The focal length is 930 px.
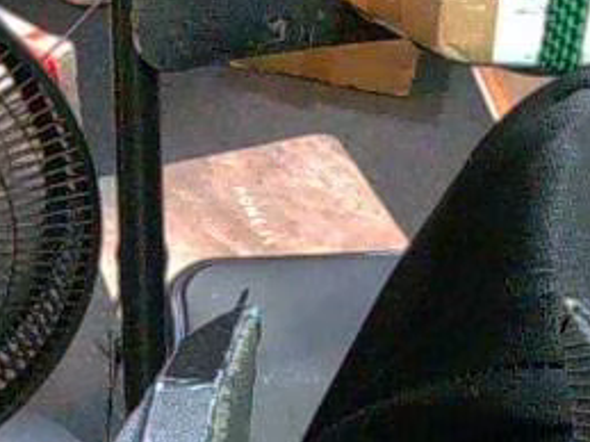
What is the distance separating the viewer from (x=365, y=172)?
1.209 m

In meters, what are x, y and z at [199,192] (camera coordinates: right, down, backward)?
(-0.116, -0.037, -1.141)

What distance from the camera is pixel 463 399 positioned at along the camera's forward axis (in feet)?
0.580

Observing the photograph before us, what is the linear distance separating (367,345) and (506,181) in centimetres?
5.9

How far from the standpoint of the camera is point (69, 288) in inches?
21.34

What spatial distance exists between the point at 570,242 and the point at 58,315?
0.407m

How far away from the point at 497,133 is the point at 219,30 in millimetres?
186

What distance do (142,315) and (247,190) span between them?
0.729 m

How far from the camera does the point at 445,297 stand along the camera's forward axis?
212mm

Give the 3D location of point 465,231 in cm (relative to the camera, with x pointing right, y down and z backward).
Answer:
(4.1, 0.2, -22.1)

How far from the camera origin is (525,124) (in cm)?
23.2

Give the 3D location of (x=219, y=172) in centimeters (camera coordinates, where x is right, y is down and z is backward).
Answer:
(-9.3, -6.4, -117.3)

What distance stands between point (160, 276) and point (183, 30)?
0.380 feet

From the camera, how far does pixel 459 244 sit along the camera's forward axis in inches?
8.71

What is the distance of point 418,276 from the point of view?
23.3 centimetres

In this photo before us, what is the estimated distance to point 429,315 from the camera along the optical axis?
0.705 ft

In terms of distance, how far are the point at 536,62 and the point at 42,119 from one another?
28.1cm

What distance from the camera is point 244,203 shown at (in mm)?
1134
